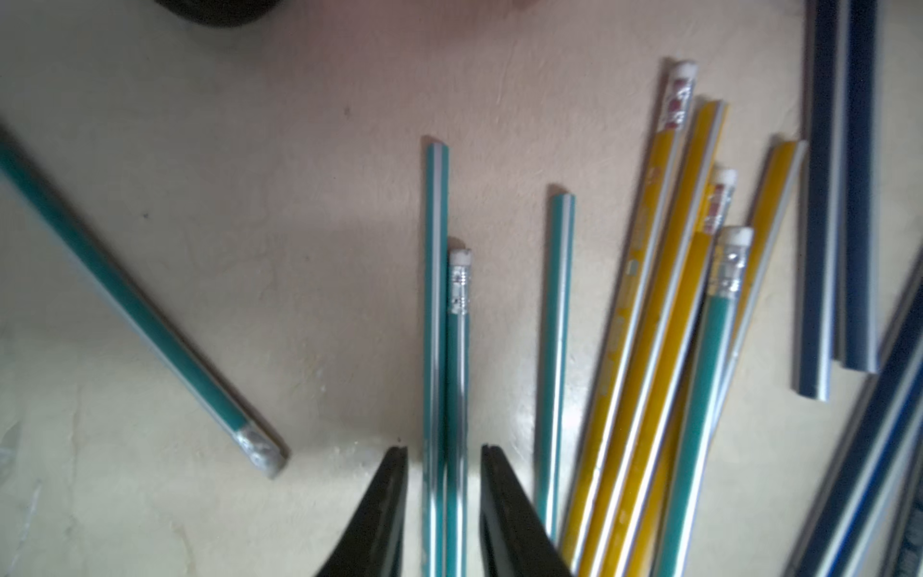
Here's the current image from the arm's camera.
Does the teal pencil at pixel (729, 263) sit on the left-hand side of the gripper in this picture? No
Vertically, in the gripper's view, how far is the teal pencil at pixel (729, 263) from the jaws' center line? A rough figure will do. Answer in a sentence. Moving 49 mm up aligns it.
Is the laid pencil at pixel (680, 81) on the left or right of the gripper as seen in the photo? Tell me briefly. Hmm, right.
From the wrist camera's point of view, how high or low is the laid pencil at pixel (680, 81) relative to the gripper's aim? A rough figure will do. Answer in a sentence. That's 94 mm up, gripper frame.
Given the gripper's current pointing direction, how far ahead of the fingertips is the teal pencil at pixel (729, 263)? A rough figure will do. Tell me briefly. Looks like 26 mm.
How much reach is still needed along the approach axis to get level with the laid pencil at pixel (680, 81)? A rough figure will do. Tell me briefly. Estimated 48 mm.
